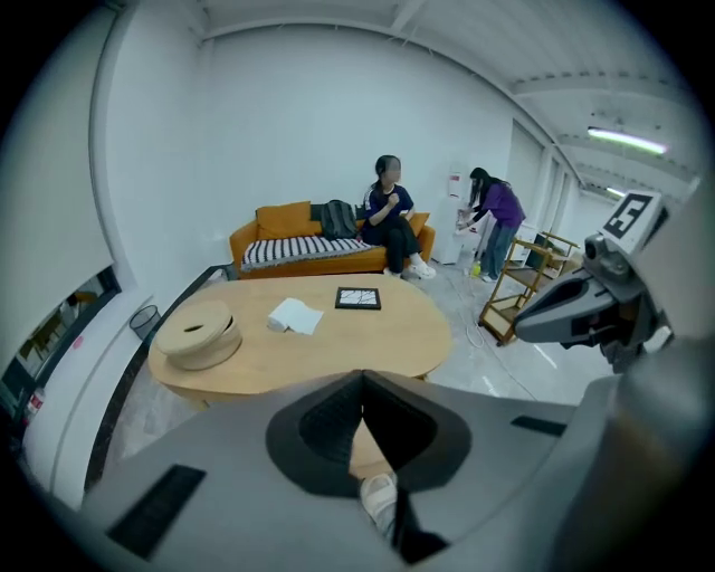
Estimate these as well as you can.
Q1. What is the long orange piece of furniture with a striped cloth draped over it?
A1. It is a sofa.

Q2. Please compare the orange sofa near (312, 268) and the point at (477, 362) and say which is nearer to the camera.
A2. The point at (477, 362), it seems.

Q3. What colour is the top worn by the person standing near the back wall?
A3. The standing person's top is purple.

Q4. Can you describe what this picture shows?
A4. A wide-angle view of a white-walled room shows a wooden table with a round box, a white cloth or paper and a black-framed item on it, with one person sitting on an orange sofa and another standing near a wooden cart, and gripper parts in the foreground.

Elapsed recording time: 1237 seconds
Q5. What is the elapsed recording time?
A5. 1237 seconds

